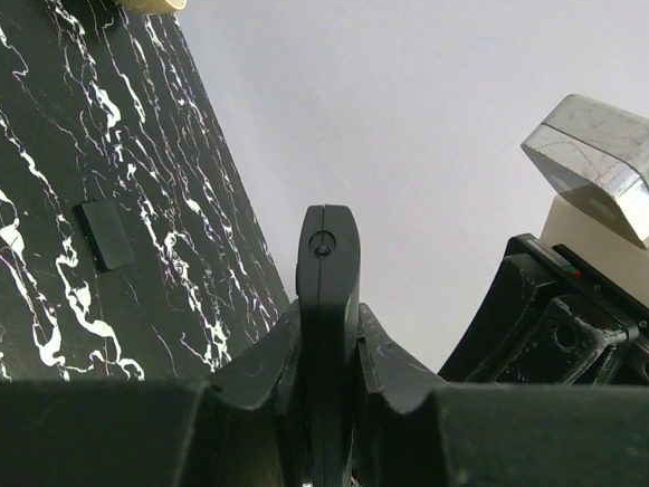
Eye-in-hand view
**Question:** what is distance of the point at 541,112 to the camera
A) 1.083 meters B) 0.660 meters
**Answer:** B

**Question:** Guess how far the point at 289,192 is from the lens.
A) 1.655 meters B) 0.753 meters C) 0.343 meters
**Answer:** B

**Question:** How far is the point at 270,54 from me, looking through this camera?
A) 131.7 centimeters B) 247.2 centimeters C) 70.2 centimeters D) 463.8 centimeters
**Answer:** C

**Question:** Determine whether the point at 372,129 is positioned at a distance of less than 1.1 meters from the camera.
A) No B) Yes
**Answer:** B

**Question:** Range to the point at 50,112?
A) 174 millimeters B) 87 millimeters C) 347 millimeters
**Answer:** C

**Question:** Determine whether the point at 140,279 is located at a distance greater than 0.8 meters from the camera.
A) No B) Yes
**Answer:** A

